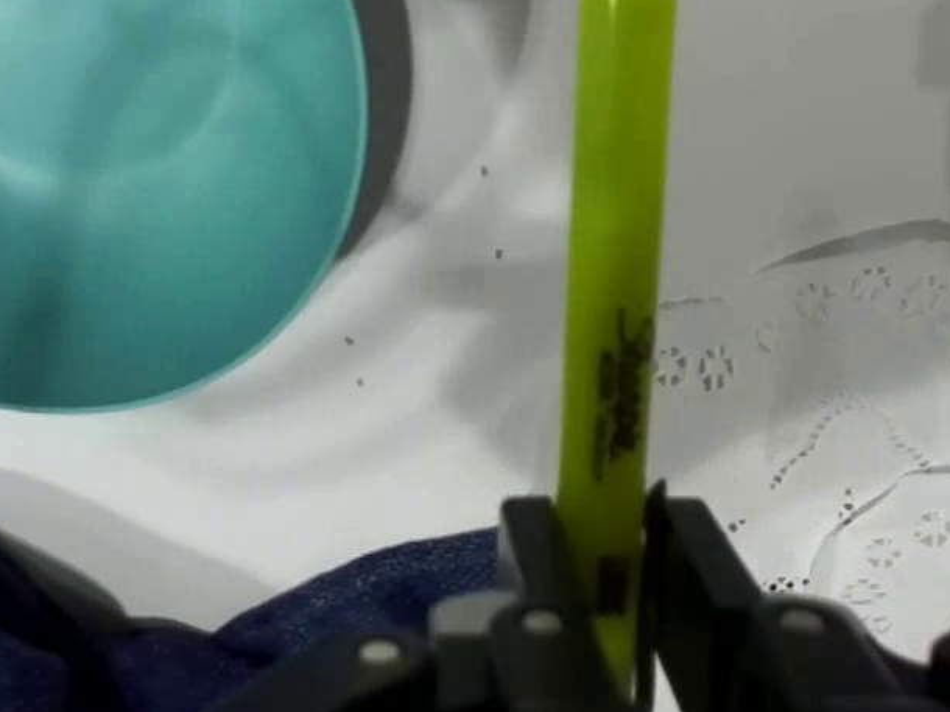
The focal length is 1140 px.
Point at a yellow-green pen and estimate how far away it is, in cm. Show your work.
Location: (603, 404)
Endpoints: (568, 281), (657, 286)
Size in pixels = sqrt((657 - 568)^2 + (286 - 281)^2) = 89 px
True size: about 1.1 cm
Depth = focal length * true size / size in pixels = 1140 * 1.1 / 89 = 14.1 cm
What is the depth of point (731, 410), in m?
0.374
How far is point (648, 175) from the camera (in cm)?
13.9
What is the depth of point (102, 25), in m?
0.306
